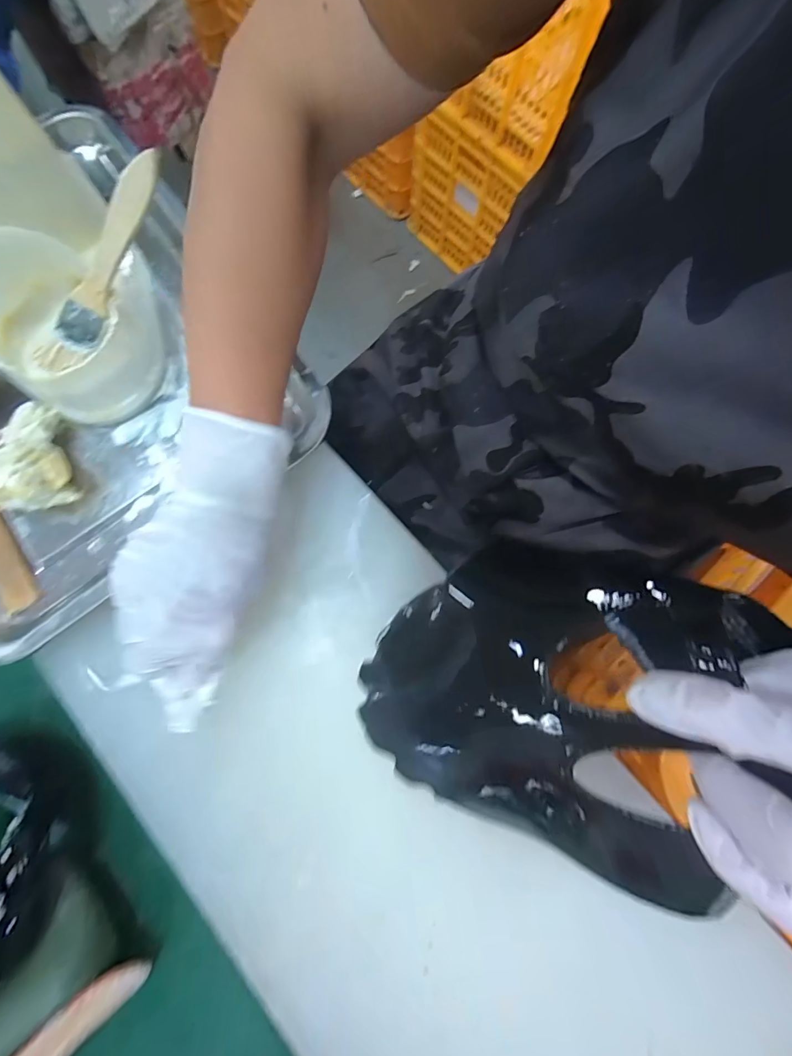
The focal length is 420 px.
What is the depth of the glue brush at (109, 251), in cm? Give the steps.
Edge pixels: (159, 154), (52, 372)
Actual size across the view ≈ 15.3 cm
Size in the image = sqrt((159 - 52)^2 + (372 - 154)^2) = 243 px
Depth = focal length * actual size / size in the image = 420 * 15.3 / 243 = 26.4 cm
